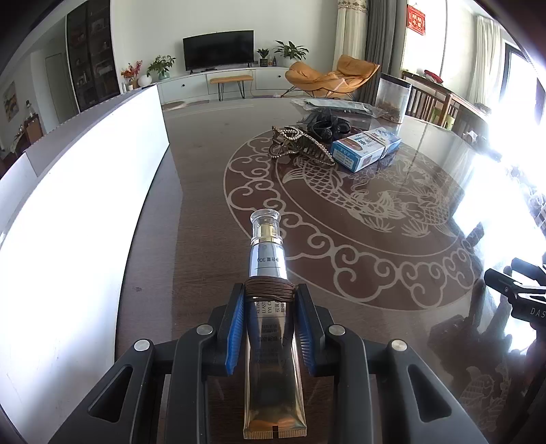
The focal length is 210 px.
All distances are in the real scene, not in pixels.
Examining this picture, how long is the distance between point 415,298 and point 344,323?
6.4 centimetres

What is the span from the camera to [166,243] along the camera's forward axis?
152mm

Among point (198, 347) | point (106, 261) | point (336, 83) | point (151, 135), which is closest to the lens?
point (198, 347)

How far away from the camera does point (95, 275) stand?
91 mm

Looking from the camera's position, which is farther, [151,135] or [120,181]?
[151,135]

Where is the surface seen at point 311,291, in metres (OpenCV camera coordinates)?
(0.025, 0.045, 0.130)

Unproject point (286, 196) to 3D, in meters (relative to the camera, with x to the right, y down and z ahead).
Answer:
(0.012, -0.024, 0.193)

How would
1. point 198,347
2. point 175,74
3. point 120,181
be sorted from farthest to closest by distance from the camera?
point 175,74 → point 120,181 → point 198,347

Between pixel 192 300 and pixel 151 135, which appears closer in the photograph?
pixel 192 300

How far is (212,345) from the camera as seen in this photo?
6.5 cm

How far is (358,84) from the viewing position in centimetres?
167.4

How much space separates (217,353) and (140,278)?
103 millimetres

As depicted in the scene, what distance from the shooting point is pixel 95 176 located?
101 millimetres

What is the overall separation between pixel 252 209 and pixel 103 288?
0.134m

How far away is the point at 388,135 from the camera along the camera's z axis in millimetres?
269

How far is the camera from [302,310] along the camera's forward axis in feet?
0.277

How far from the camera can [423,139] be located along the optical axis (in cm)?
37.2

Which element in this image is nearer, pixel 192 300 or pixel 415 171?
pixel 192 300

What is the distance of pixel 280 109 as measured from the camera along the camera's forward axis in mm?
387

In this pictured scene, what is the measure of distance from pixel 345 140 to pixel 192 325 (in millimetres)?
247

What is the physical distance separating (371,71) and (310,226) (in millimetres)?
2267

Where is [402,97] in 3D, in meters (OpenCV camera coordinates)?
(0.317, -0.311, 0.373)

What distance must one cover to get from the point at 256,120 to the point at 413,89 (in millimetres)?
2399
